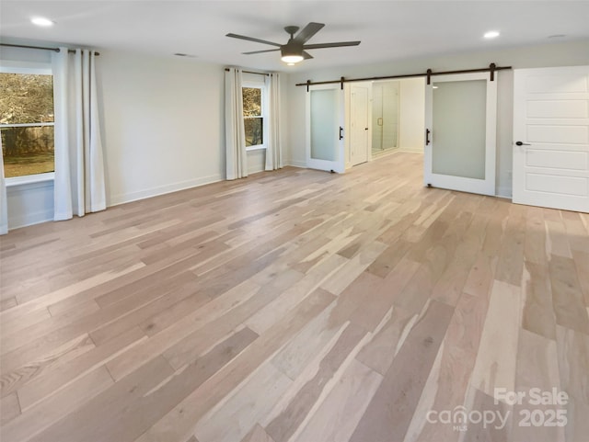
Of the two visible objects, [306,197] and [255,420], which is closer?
[255,420]

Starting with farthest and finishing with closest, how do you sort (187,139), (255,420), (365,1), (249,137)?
(249,137) > (187,139) > (365,1) > (255,420)

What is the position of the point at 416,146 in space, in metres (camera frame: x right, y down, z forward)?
(4.11, -2.52, 11.48)

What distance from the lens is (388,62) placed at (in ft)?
21.5

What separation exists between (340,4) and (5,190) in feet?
15.0

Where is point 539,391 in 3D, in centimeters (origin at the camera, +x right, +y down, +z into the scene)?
(128, 89, 177)

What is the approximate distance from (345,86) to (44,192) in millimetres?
5963

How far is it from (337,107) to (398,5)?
4648 millimetres

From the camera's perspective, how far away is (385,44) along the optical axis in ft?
16.1

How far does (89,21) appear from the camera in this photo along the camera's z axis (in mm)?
3572

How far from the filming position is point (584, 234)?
3.93 meters

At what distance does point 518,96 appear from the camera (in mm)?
4977

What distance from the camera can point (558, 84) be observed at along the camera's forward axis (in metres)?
4.65

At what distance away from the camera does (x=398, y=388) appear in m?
1.81

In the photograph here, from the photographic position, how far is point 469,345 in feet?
7.02

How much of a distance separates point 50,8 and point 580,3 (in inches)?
192

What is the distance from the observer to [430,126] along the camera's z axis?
20.5 feet

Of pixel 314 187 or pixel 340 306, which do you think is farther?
pixel 314 187

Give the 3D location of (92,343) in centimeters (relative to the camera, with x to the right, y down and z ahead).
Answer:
(-133, 80, 224)

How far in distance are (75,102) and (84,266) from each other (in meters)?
2.75

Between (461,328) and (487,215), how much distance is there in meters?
2.99

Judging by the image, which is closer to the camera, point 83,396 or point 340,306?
point 83,396

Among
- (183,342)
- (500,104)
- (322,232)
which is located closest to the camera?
(183,342)
